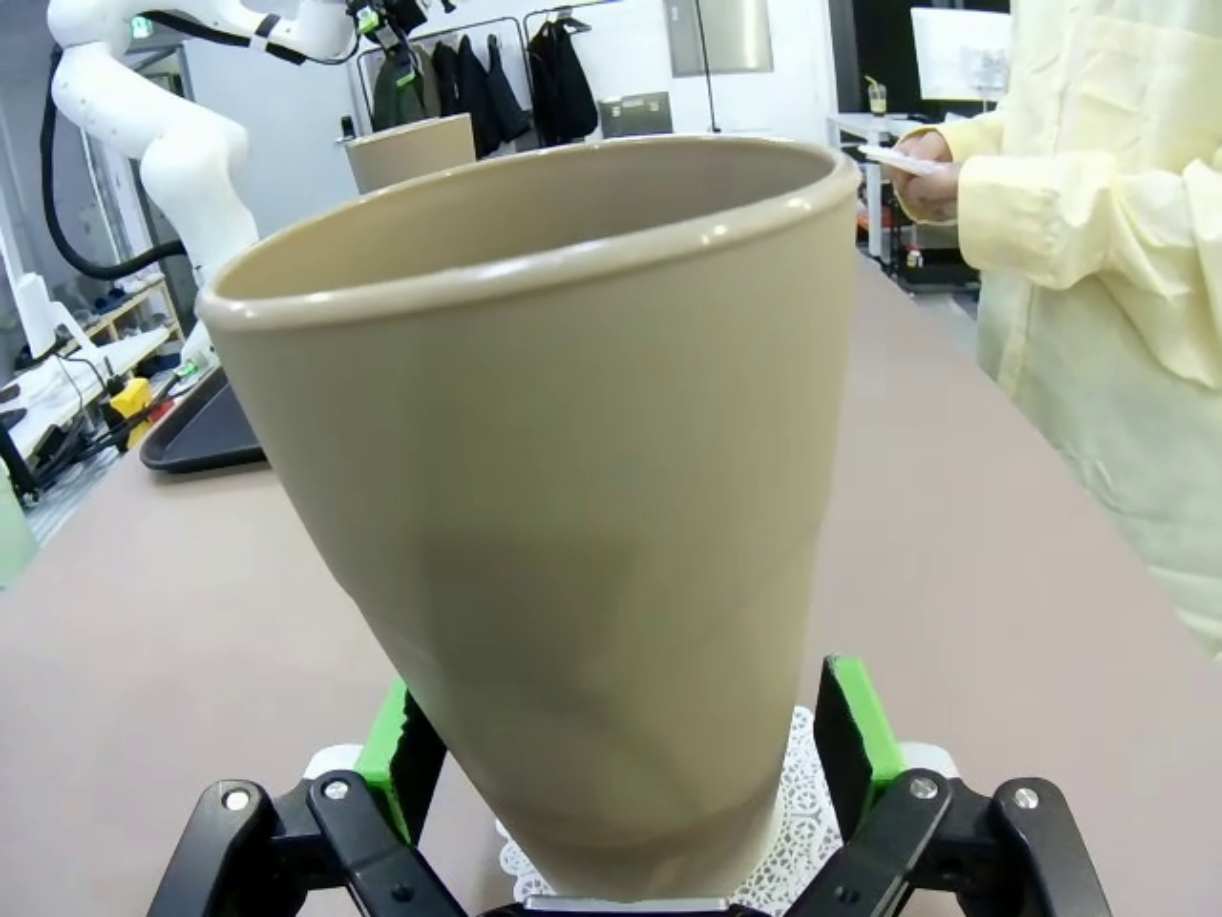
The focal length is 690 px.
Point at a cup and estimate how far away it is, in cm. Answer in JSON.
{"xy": [575, 497], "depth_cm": 6.1}
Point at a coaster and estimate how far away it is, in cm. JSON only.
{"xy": [791, 843], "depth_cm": 16.0}
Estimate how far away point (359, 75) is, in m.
3.427
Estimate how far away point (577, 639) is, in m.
0.073
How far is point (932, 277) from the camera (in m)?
2.709
